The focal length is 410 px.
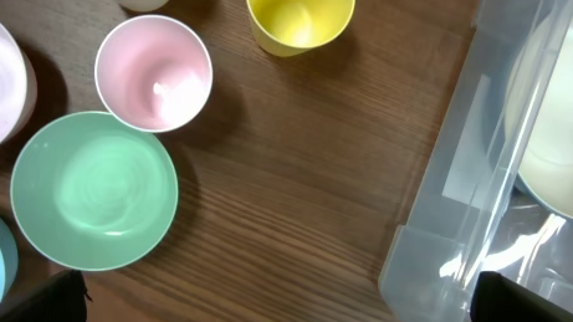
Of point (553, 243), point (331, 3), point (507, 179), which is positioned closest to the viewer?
point (507, 179)

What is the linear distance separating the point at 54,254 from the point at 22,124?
10.4 cm

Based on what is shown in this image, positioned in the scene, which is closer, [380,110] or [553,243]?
[380,110]

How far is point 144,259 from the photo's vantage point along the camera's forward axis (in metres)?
0.351

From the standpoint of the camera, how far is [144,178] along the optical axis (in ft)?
1.126

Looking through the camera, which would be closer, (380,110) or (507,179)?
(507,179)

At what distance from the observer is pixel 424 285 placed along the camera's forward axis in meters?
0.289

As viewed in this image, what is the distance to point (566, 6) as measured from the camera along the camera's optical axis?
249mm

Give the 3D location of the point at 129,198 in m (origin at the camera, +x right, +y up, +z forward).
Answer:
(-0.133, -0.032, 0.343)

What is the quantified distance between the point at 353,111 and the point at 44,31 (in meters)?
0.274

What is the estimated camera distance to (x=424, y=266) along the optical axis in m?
0.303

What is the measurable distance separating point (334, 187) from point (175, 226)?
0.146 metres

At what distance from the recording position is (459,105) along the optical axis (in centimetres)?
36.0

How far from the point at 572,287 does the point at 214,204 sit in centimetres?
37.3

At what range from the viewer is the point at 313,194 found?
370mm

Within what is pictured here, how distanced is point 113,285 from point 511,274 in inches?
14.85

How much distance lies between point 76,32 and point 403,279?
1.114 ft

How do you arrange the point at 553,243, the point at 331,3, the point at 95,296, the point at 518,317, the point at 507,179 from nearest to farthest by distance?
the point at 518,317 → the point at 507,179 → the point at 331,3 → the point at 95,296 → the point at 553,243

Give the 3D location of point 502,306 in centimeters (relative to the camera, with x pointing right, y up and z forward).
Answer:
(4.5, -3.0, 8.5)

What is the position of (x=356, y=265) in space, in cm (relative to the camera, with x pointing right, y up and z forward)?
(6.5, -9.7, 38.0)

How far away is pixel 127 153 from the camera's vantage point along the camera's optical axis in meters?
0.341

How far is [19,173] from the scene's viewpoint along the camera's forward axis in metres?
0.290
